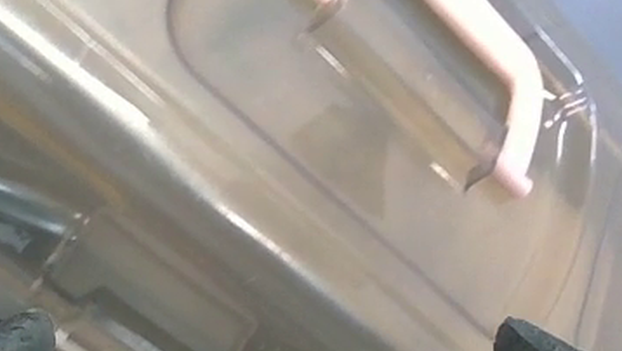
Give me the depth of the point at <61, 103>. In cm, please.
19.2 centimetres
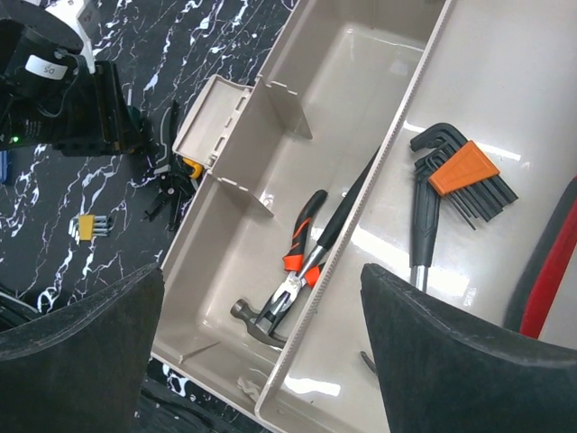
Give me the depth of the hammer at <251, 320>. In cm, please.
40.1 centimetres
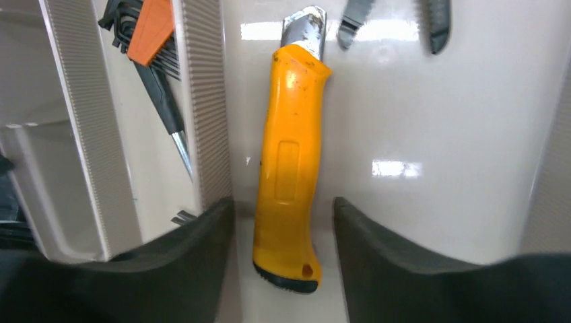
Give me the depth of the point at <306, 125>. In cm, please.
13.3 centimetres
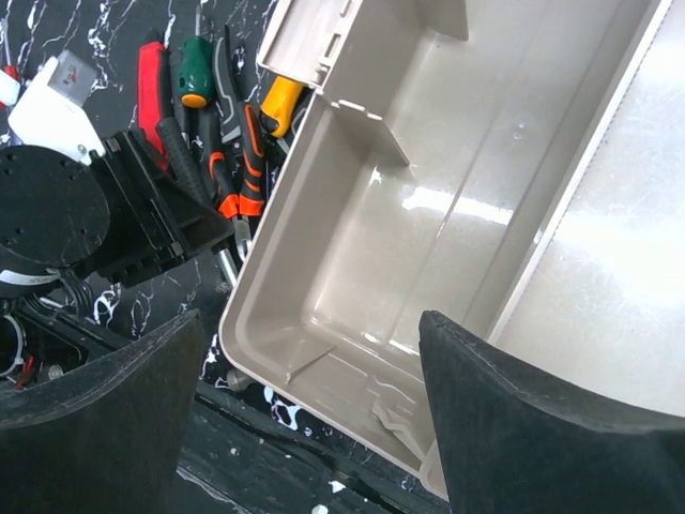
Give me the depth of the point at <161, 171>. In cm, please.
31.7 centimetres
